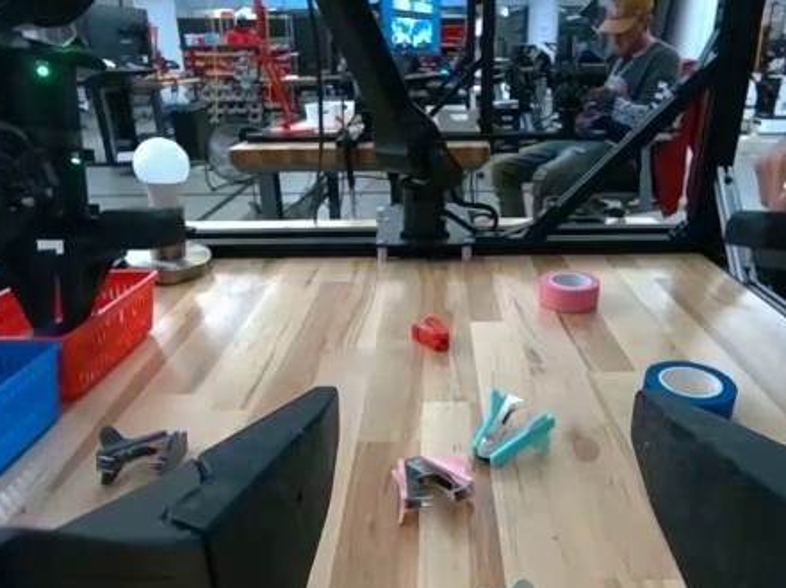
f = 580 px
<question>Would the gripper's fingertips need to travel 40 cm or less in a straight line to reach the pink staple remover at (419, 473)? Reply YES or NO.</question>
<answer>YES</answer>
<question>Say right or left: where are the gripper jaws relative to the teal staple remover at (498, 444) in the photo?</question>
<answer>left</answer>
